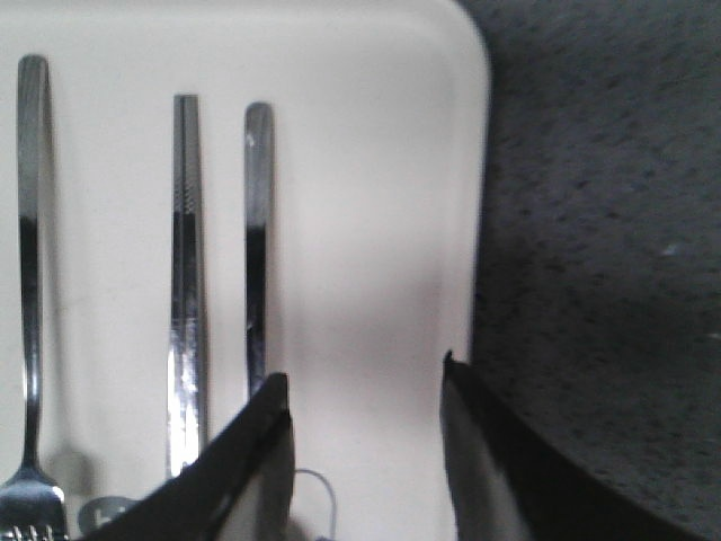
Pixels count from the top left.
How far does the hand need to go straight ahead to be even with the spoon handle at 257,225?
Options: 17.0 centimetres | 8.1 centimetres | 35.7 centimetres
8.1 centimetres
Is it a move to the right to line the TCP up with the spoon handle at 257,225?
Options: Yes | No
No
